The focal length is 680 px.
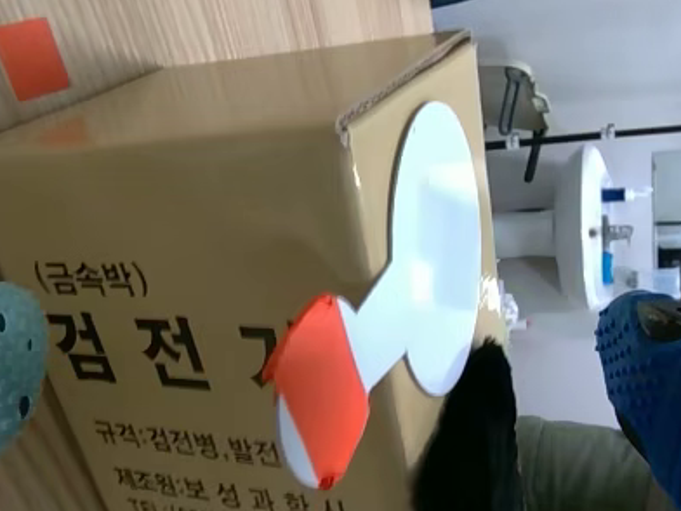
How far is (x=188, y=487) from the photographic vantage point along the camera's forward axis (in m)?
0.181

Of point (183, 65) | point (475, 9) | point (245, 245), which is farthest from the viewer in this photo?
point (475, 9)

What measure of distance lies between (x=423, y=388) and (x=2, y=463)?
0.363ft

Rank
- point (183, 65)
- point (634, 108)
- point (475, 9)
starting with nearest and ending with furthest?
point (183, 65), point (475, 9), point (634, 108)

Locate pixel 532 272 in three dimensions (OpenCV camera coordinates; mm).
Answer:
(677, 58, 2364)

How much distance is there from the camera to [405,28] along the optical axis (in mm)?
473

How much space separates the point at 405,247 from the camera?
144 millimetres

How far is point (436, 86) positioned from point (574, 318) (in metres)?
2.233

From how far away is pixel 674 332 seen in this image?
0.095m

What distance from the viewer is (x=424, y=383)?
0.506 feet

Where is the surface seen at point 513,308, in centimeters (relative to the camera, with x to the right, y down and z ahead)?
(56.9, 17.5, 220.6)

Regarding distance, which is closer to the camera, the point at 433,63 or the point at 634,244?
the point at 433,63

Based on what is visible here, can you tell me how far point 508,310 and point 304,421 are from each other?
2.158 meters

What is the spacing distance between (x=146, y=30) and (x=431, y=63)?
11.1cm

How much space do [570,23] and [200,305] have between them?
6.515 ft

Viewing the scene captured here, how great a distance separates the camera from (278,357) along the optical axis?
0.099 meters

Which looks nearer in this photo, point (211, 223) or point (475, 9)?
point (211, 223)

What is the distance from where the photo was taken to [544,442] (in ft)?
3.497

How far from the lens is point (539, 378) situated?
232.2cm

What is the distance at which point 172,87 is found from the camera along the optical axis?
193 mm

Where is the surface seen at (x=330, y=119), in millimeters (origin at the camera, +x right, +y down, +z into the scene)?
(-2, -24, 122)

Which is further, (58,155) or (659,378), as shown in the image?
(58,155)

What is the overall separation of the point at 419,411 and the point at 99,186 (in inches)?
3.36
